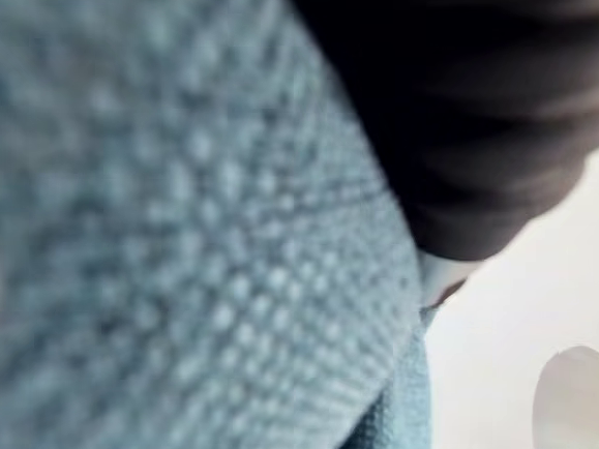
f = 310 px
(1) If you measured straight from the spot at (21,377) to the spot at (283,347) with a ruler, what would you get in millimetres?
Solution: 26
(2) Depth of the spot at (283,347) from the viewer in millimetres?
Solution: 39
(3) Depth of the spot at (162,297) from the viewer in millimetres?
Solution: 33
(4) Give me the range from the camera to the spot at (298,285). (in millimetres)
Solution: 41
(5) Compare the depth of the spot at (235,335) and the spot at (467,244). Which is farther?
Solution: spot at (467,244)
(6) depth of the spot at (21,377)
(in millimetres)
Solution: 27
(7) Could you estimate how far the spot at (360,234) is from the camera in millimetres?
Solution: 48
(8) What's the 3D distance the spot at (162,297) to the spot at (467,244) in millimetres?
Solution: 68
